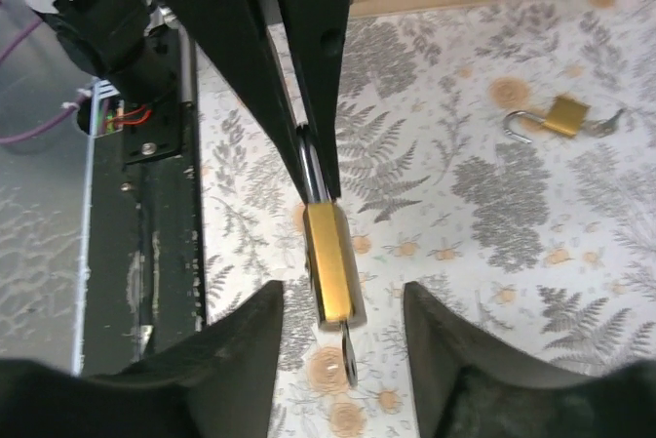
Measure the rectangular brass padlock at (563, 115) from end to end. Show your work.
True size ≈ 3.2 cm
Edges: (550, 109), (582, 123)
Size in pixels = √((582 − 550)² + (123 − 109)²) = 35 px
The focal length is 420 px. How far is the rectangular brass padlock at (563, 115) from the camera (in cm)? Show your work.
Depth = focal length × true size ÷ size in pixels = 420 × 3.2 ÷ 35 = 38.4 cm
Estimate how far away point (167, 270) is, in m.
0.42
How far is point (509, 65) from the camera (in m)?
0.44
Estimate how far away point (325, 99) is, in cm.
14.7
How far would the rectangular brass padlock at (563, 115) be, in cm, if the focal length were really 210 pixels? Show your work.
Depth = focal length × true size ÷ size in pixels = 210 × 3.2 ÷ 35 = 19.2 cm
